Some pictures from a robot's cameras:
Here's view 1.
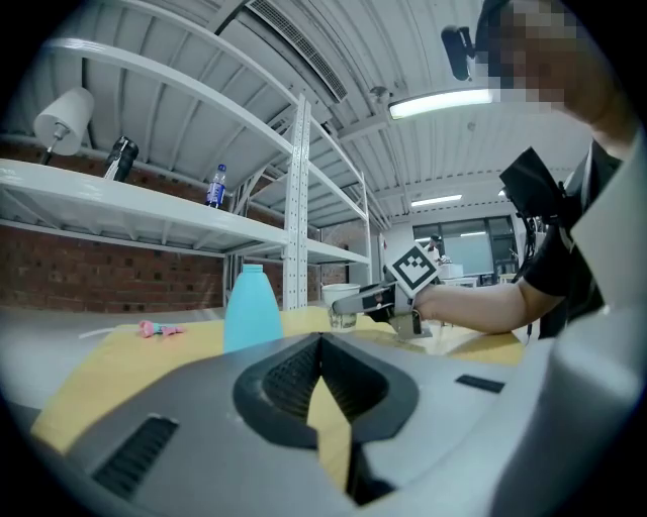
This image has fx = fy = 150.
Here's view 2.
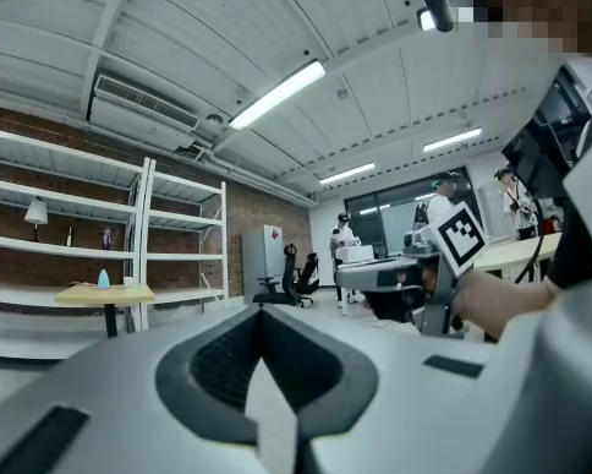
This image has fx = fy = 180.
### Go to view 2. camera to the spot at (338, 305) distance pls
Around 337.7 cm.

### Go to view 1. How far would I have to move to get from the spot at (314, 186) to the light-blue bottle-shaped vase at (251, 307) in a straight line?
Somewhere around 91.2 cm.

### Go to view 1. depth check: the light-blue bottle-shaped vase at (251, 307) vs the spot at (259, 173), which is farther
The spot at (259, 173) is farther.

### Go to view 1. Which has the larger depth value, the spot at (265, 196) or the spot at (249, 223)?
The spot at (265, 196) is the more distant one.

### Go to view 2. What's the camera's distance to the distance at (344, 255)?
It's 305.8 cm away.

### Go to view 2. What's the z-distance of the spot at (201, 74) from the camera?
About 136.6 cm.

